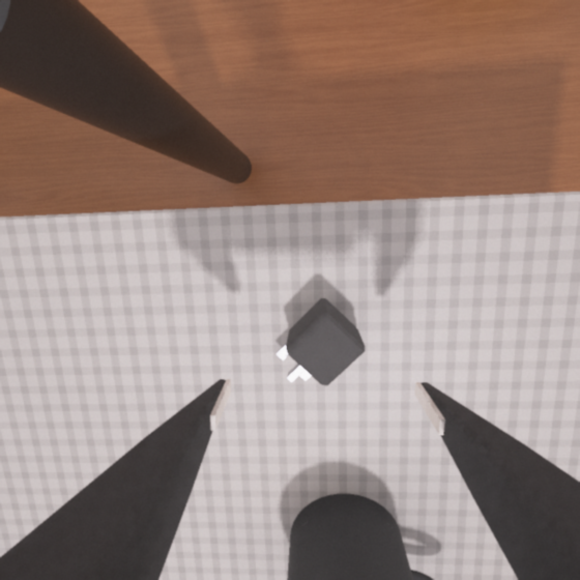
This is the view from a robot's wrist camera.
What is the depth value of the plug at (322, 344)? Tell me briefly.
=> That's 21.0cm.
In this image, which is closer: pixel (228, 517) or pixel (470, 136)? Tell me briefly.
=> Pixel (228, 517), by the look of it.
For my depth test, please say which of pixel (313, 49) and pixel (351, 490) is the farther object. Tell me briefly.
=> Probably pixel (313, 49).
Range to pixel (470, 83)? Tell me briefly.
=> Its depth is about 94.0cm.
